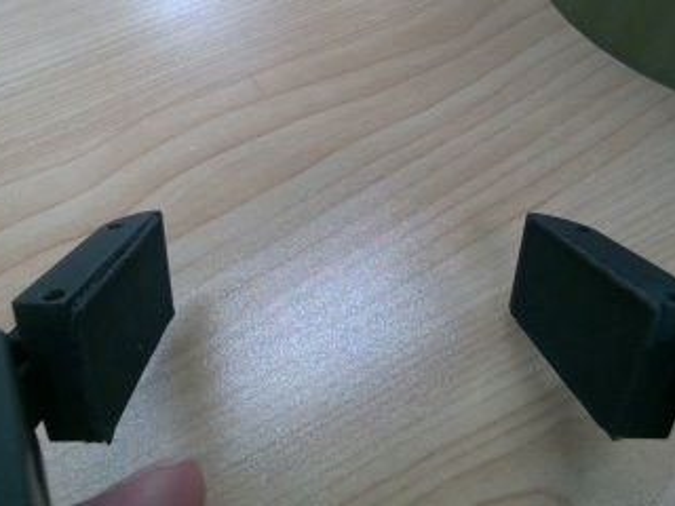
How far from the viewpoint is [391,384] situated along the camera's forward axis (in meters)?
0.105

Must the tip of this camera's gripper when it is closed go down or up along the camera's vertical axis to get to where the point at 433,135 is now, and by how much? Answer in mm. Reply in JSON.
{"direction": "up", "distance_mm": 31}

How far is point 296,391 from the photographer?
0.104 metres

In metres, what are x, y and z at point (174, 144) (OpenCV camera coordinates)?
(-0.050, -0.033, 0.136)

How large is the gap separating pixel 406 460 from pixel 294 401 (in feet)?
0.089

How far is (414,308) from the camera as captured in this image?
0.114m

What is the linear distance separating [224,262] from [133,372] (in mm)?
42

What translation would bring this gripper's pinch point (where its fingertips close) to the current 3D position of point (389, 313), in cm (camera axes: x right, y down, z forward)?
(1.3, 1.9, 0.6)

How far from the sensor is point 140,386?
0.103 meters

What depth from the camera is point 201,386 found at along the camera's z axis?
0.340ft

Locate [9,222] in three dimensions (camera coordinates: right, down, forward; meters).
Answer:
(-0.091, -0.009, 0.122)

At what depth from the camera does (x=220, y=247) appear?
4.74 inches

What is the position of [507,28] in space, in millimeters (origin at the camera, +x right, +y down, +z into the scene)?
(60, -80, 164)

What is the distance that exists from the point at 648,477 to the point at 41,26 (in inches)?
8.83

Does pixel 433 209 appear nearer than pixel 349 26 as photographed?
Yes

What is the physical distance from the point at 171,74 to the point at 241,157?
0.144 feet

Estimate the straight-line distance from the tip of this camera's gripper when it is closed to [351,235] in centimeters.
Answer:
1.6

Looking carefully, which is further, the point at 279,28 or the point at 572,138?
the point at 279,28

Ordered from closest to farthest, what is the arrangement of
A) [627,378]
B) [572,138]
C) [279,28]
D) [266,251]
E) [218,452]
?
[627,378], [218,452], [266,251], [572,138], [279,28]

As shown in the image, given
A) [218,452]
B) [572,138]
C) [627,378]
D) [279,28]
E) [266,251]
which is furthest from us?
[279,28]

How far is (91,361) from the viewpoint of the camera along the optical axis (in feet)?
0.224

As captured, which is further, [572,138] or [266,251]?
[572,138]

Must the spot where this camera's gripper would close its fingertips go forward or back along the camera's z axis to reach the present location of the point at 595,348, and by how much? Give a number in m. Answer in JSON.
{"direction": "back", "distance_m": 0.028}

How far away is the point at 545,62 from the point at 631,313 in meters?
0.114

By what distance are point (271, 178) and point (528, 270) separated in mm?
73

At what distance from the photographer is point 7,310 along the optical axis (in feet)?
0.362

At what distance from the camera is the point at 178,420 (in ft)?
0.328
